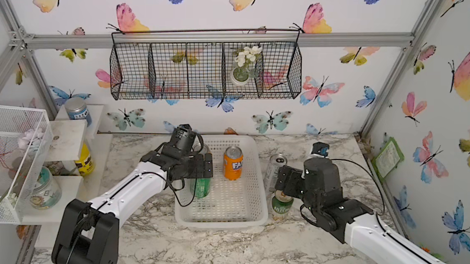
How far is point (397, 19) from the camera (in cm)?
93.0
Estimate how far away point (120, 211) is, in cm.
53.6
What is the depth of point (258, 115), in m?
1.19
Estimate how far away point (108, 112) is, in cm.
119.7
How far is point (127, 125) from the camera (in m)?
1.24
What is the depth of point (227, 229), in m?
0.97
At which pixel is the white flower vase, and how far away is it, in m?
(247, 59), 0.908 m
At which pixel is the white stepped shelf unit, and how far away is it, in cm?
(92, 134), 102.1 cm
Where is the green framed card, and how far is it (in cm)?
(391, 155), 110.3 cm
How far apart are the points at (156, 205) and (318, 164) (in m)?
0.56
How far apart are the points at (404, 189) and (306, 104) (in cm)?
43.1
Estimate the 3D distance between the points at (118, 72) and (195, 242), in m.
0.59
